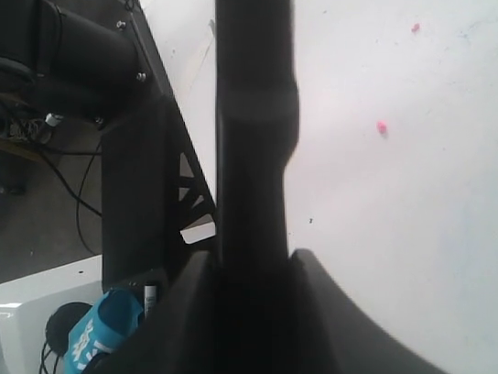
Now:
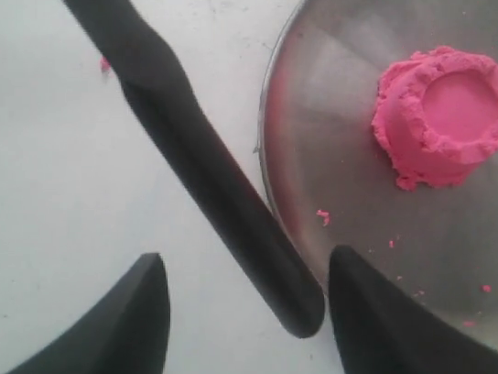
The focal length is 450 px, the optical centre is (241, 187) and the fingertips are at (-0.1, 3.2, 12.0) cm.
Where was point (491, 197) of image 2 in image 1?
out of view
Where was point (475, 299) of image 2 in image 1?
out of view
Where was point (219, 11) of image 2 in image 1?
[471, 34]
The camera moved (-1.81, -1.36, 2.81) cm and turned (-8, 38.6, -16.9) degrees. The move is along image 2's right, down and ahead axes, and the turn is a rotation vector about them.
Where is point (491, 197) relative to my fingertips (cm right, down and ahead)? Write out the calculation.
Match in image 1: out of view, so can't triangulate
Depth: about 26.7 cm
Right of the camera = (x - centre x) * depth / focal length = (491 - 241) * 26.7 / 450 = 14.8 cm
Down from the camera = (y - centre y) * depth / focal length = (197 - 187) * 26.7 / 450 = 0.6 cm
Offset = (right, down, depth) - fingertips = (14.8, 0.6, 26.7) - (-0.1, 3.2, 12.0) = (14.9, -2.6, 14.7) cm
Would closing now pinch that exact spot? no
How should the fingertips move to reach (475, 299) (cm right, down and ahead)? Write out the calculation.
Match in image 1: out of view, so can't triangulate
Depth: about 25.8 cm
Right of the camera: about 13.3 cm
Down from the camera: about 6.3 cm
Offset = (right, down, depth) - fingertips = (13.3, 6.3, 25.8) - (-0.1, 3.2, 12.0) = (13.4, 3.1, 13.8) cm
Would closing now pinch that exact spot? no
